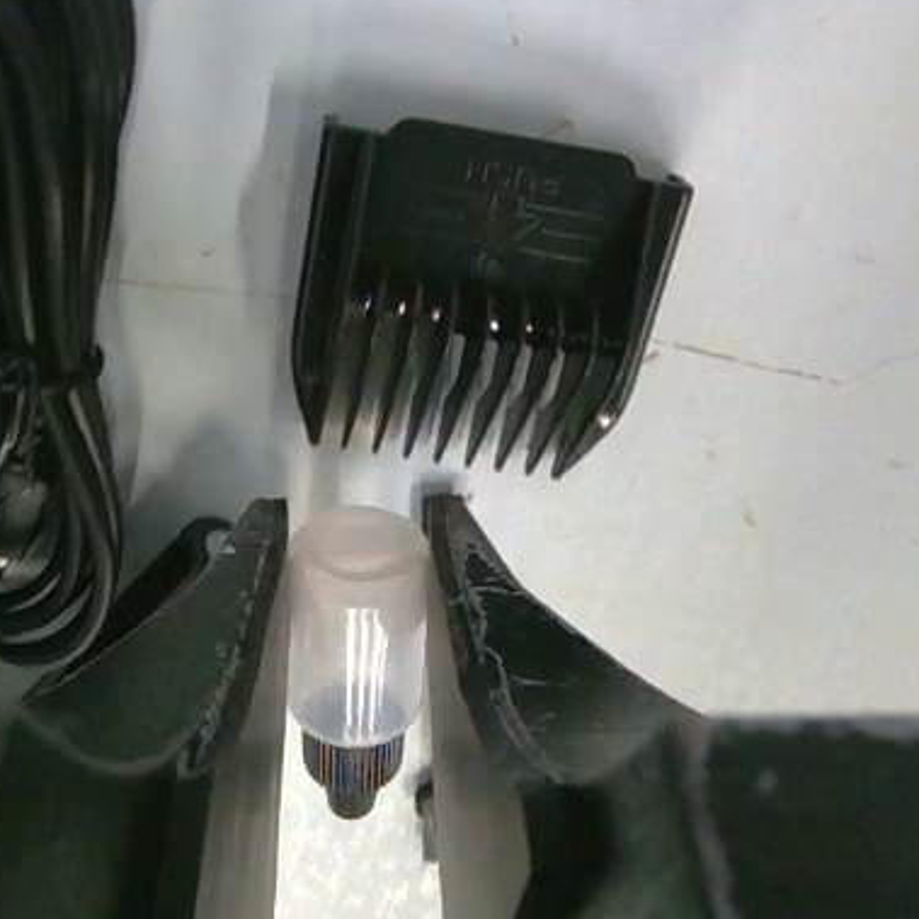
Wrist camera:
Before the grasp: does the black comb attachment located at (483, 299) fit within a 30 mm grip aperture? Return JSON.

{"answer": false}

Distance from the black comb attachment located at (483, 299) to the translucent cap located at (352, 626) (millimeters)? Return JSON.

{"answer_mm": 46}

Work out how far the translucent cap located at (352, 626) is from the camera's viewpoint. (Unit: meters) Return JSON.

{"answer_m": 0.137}

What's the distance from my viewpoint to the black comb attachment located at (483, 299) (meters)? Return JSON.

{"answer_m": 0.139}

